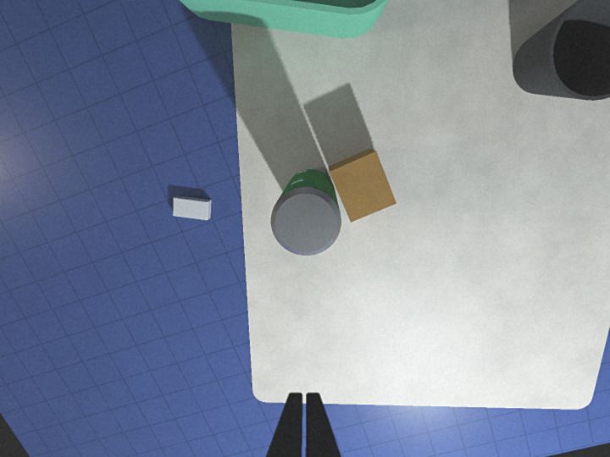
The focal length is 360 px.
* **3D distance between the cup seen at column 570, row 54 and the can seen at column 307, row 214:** 31 centimetres
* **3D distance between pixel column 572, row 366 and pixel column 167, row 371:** 51 centimetres
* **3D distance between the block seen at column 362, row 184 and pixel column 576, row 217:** 25 centimetres
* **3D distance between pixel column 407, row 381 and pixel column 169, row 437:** 33 centimetres
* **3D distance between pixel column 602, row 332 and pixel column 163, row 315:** 53 centimetres
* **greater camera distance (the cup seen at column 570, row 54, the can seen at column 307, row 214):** the cup
